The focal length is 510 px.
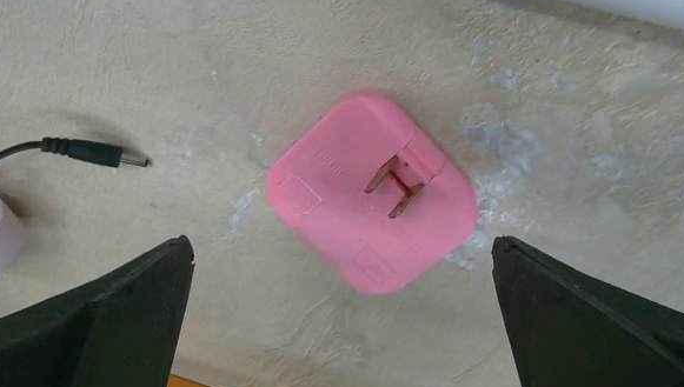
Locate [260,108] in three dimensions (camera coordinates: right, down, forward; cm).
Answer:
(-2.9, -3.1, 18.4)

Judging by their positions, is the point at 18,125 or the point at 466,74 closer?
the point at 466,74

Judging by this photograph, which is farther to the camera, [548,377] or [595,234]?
[595,234]

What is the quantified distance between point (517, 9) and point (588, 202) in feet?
0.245

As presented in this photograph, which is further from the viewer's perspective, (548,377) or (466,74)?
(466,74)

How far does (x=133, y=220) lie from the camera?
8.20 inches

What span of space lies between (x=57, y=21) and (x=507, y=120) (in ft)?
0.538

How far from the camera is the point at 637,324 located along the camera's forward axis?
0.277 ft

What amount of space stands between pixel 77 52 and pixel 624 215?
0.208 meters

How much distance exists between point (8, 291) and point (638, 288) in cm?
26.4

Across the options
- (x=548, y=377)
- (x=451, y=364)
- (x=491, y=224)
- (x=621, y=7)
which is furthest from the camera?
(x=451, y=364)

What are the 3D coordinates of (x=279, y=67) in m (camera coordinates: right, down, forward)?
(-0.022, -0.044, 0.178)

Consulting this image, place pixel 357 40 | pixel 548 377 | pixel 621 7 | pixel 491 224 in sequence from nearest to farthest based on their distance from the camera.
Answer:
pixel 548 377 < pixel 621 7 < pixel 357 40 < pixel 491 224

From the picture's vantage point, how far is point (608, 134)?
17.4 cm

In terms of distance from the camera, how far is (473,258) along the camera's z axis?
198mm

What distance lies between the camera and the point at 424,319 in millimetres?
211

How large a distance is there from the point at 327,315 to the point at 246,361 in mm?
45

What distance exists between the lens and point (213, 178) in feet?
0.647

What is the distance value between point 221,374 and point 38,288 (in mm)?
89

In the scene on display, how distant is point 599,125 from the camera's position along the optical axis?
0.173m

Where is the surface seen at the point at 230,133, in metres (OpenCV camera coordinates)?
(-0.041, -0.022, 0.189)

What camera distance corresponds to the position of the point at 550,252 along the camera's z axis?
0.635ft

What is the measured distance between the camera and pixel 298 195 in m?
0.178
